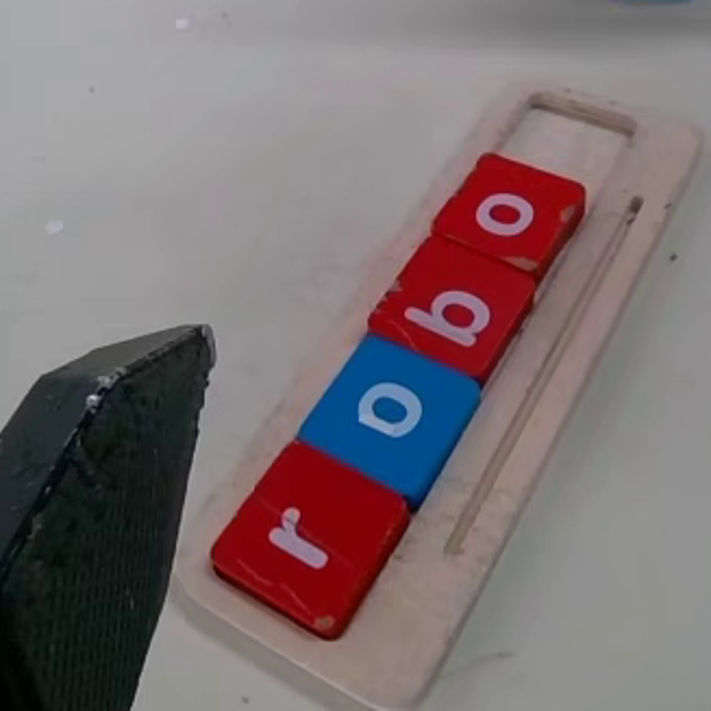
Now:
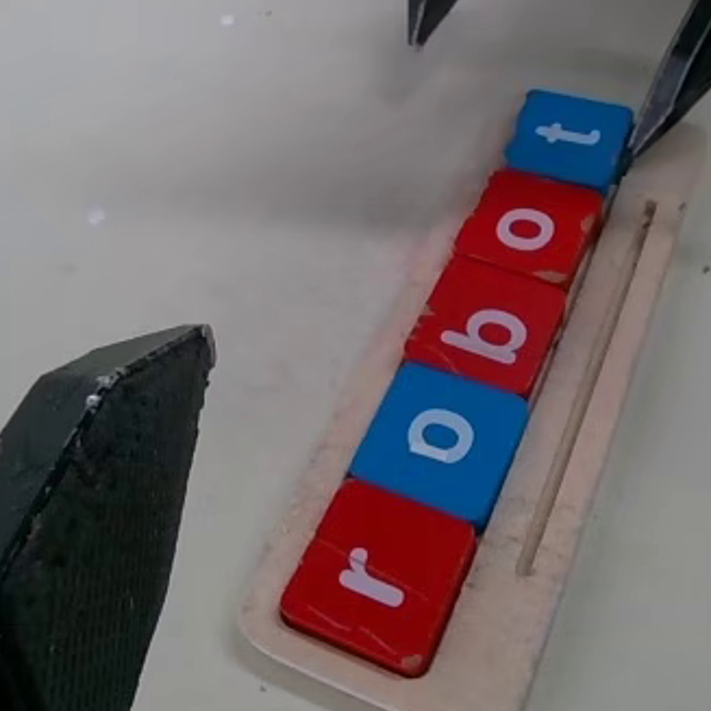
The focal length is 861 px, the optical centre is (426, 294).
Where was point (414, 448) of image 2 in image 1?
[362, 420]
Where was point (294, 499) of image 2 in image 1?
[243, 456]
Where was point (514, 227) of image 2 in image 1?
[494, 211]
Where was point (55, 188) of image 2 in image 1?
[64, 138]
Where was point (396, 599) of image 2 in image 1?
[320, 561]
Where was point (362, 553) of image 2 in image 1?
[294, 513]
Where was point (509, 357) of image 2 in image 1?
[469, 340]
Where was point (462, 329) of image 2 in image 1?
[426, 307]
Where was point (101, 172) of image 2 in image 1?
[108, 127]
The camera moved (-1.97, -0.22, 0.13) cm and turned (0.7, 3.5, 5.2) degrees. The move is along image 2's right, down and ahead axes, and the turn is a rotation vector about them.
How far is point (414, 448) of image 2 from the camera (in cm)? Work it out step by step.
In image 1: (362, 420)
Lens distortion: small
Without the rotation = (362, 420) rotated by (-0.7, -3.5, -5.2) degrees = (321, 439)
Disparity in x = 321 − 414 = -93 px
Pixels from centre = 321 − 426 = -105 px
Depth = (focal length × move right − pixels from centre × move ahead) ÷ disparity = (861 × (-1.97) − (-105) × 0.13) ÷ (-93) = (-1696.17 − (-13.65)) ÷ (-93) = -1682.52 ÷ (-93) = 18.1 cm
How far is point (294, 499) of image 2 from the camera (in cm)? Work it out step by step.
In image 1: (243, 456)
Lens distortion: small
Without the rotation = (243, 456) rotated by (-0.7, -3.5, -5.2) degrees = (203, 488)
Disparity in x = 203 − 294 = -91 px
Pixels from centre = 203 − 426 = -223 px
Depth = (focal length × move right − pixels from centre × move ahead) ÷ disparity = (861 × (-1.97) − (-223) × 0.13) ÷ (-91) = (-1696.17 − (-28.99)) ÷ (-91) = -1667.18 ÷ (-91) = 18.3 cm
